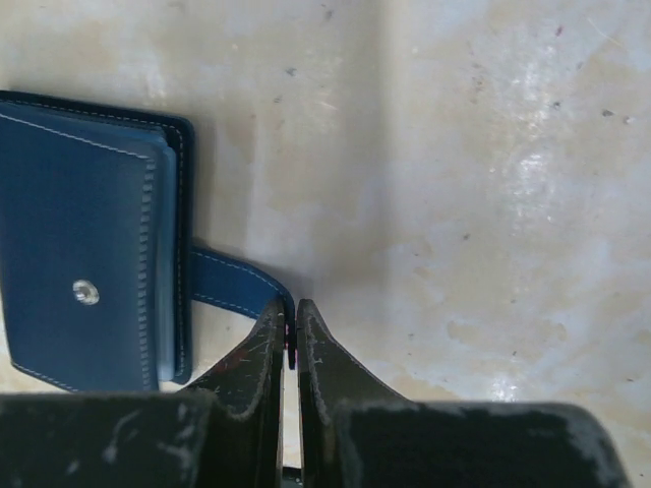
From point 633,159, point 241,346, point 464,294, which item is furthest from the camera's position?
point 464,294

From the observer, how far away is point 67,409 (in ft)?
0.10

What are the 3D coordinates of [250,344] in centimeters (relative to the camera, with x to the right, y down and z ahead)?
(-1.7, 2.3, 10.0)

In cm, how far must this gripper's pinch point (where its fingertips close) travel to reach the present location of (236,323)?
2.8

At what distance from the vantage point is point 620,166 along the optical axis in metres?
0.12

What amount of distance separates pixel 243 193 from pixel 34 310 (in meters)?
0.09

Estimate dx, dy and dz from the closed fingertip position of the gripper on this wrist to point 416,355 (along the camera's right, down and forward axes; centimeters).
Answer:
(4.3, 1.7, 0.7)

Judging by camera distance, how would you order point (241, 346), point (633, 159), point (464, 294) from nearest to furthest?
point (241, 346)
point (633, 159)
point (464, 294)

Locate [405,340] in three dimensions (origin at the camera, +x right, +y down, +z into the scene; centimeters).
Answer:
(2.7, 3.3, 15.4)

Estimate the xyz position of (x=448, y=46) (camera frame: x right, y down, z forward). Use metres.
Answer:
(0.032, -0.053, 0.118)

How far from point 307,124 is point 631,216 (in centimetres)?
9.6

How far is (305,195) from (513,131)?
0.06 m

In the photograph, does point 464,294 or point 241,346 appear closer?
point 241,346

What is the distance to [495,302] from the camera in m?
0.14

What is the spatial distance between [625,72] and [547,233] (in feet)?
0.15

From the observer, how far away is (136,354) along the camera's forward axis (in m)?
0.15

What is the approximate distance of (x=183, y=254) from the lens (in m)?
0.14

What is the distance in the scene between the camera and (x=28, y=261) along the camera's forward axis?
0.14 metres

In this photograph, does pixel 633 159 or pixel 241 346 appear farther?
pixel 633 159

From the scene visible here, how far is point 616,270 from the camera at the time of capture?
133 mm

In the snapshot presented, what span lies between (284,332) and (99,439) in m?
0.08

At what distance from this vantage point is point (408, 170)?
0.13 meters

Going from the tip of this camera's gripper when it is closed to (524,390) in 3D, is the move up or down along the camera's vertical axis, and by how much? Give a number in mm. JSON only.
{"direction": "down", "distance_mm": 29}

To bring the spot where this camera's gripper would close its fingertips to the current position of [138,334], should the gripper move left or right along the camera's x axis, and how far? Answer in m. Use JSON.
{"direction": "left", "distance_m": 0.051}

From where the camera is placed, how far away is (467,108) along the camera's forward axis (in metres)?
0.12

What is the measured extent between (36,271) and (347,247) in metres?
0.11

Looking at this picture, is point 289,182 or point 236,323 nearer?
point 289,182
